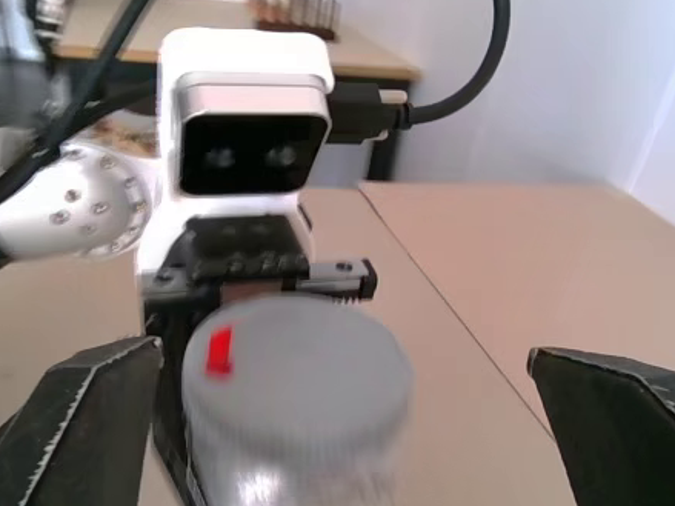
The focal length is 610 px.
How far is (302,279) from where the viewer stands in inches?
7.26

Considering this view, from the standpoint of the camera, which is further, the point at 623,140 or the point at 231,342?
the point at 623,140

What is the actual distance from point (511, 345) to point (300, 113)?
0.39m

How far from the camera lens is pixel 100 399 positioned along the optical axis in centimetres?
7.3

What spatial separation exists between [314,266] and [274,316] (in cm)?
6.2

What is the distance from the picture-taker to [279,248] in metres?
0.18

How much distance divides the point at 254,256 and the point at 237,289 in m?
0.01

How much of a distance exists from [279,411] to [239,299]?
0.07m

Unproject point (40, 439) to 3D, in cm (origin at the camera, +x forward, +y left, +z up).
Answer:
(6.2, 3.2, -2.0)

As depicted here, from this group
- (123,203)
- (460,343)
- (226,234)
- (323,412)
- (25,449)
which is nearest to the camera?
(25,449)

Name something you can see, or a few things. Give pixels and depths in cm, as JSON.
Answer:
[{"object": "lid", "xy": [297, 377], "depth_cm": 11.8}]

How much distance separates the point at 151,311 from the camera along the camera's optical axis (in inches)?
6.75

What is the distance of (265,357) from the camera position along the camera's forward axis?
0.12 meters

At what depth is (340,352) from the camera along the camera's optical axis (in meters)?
0.12

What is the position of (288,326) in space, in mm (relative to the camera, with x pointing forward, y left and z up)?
(131, 11, -16)

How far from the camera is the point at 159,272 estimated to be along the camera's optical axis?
0.600 ft

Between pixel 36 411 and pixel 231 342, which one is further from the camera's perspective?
pixel 231 342

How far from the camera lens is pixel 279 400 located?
0.11 m
